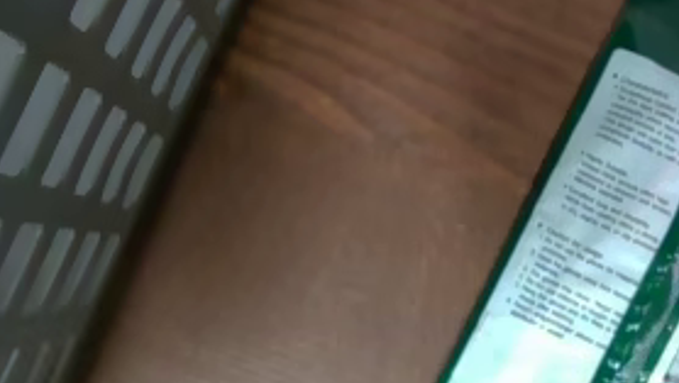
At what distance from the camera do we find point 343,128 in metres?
0.330

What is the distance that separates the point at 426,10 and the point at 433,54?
0.019 meters

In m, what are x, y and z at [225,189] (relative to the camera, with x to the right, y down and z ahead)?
(-0.043, 0.000, 0.333)

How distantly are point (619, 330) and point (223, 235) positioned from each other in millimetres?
161

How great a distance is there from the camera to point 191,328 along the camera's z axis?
327mm

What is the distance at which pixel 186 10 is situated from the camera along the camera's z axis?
0.254 m

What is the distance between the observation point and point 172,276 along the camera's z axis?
0.331 meters

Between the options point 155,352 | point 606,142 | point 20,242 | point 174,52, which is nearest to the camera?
point 20,242

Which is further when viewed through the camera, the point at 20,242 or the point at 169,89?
the point at 169,89

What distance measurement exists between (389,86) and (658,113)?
4.28 inches

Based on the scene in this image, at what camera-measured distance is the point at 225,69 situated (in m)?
0.340

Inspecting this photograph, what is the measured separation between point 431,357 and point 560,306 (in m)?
0.056

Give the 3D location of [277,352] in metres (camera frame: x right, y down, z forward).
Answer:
(-0.024, 0.064, 0.321)

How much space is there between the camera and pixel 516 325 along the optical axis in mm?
299

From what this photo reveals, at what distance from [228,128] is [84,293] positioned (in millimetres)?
93

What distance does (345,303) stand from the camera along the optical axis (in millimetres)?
320

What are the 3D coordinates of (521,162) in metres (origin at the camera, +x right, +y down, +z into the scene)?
(0.074, -0.012, 0.319)

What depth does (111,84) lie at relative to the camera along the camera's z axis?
0.223 metres

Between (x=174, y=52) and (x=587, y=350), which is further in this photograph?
(x=587, y=350)

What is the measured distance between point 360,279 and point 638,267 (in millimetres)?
110

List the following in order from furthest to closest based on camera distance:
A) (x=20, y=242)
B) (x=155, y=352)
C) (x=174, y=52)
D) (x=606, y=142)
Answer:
(x=155, y=352)
(x=606, y=142)
(x=174, y=52)
(x=20, y=242)

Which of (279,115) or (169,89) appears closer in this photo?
(169,89)

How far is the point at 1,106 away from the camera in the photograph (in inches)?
7.00
